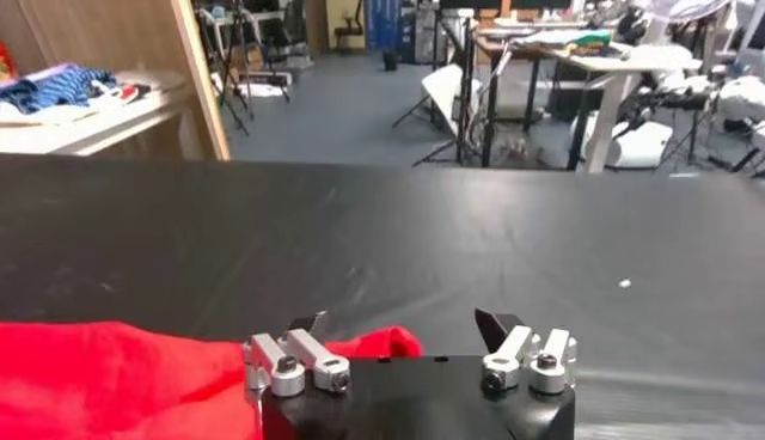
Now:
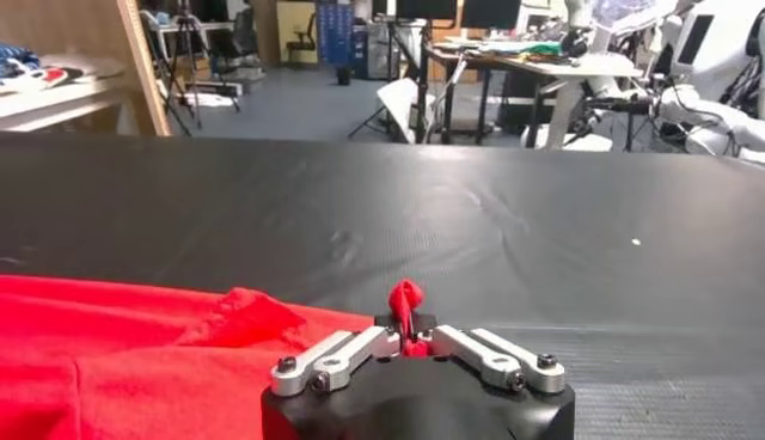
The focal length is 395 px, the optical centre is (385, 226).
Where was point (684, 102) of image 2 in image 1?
[746, 97]
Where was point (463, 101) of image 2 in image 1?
[510, 85]
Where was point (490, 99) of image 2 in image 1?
[540, 84]
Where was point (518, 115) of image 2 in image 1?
[569, 100]
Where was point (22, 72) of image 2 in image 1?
[102, 92]
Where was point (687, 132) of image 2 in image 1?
[755, 126]
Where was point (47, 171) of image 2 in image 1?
[126, 198]
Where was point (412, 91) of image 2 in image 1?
[456, 83]
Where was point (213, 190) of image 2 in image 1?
[257, 220]
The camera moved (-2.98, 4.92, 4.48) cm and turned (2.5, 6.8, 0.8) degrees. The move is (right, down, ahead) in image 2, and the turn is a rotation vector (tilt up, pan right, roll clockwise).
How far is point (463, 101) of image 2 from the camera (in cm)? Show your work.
Match in image 1: (510, 85)
Lens distortion: small
Corrected for the turn = (510, 85) rotated by (-2.5, -6.8, -0.8) degrees = (457, 107)
Parallax in x = 457 - 463 = -6 px, too small to triangulate
Estimated depth ≈ 375.1 cm
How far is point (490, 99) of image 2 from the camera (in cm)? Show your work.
Match in image 1: (540, 84)
Lens distortion: small
Corrected for the turn = (540, 84) rotated by (-2.5, -6.8, -0.8) degrees = (485, 106)
Parallax in y = 106 - 99 = 7 px, too small to triangulate
Estimated depth ≈ 381.0 cm
